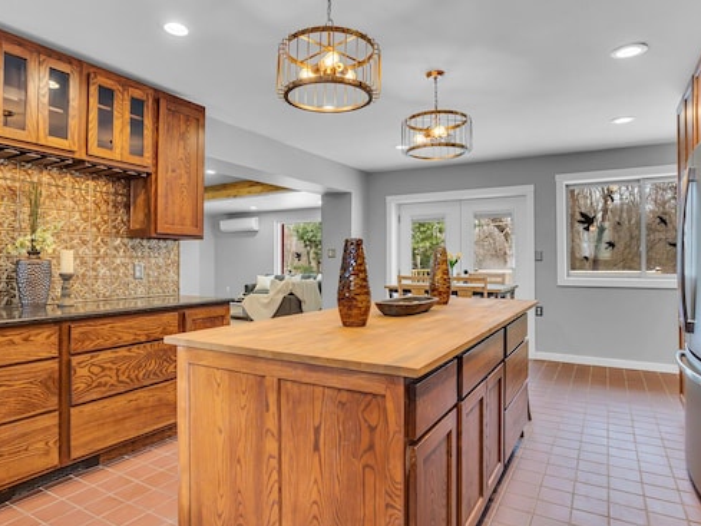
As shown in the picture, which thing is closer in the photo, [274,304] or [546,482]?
[546,482]

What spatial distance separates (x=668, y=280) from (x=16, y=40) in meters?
5.77

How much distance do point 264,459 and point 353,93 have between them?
2.72 meters

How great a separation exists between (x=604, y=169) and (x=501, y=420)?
394cm

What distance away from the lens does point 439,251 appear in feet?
9.02

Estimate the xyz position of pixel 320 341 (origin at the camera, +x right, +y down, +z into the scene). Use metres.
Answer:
(-0.10, 0.27, 1.61)

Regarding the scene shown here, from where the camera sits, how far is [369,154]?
534 cm

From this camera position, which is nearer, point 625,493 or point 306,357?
point 306,357

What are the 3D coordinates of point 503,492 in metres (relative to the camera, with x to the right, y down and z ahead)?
(0.75, 1.12, 2.35)

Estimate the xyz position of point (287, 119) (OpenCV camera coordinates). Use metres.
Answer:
(-0.54, -1.23, 4.05)

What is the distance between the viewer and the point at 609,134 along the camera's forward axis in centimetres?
457

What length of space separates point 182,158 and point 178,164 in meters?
0.06

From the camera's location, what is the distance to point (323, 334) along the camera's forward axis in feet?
5.79

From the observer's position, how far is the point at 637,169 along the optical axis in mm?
5032

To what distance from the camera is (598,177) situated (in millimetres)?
5188

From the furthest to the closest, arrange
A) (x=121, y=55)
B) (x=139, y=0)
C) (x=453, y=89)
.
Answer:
(x=453, y=89) > (x=121, y=55) > (x=139, y=0)

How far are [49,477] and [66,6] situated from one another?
2333mm

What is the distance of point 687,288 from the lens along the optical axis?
2.35 m

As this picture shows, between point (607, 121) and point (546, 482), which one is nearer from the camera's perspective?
point (546, 482)

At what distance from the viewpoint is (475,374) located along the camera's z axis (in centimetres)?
182

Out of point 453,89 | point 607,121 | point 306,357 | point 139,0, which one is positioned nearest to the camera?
point 306,357

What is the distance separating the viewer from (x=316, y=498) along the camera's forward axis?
1.42m

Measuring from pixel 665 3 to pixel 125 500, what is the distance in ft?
11.4
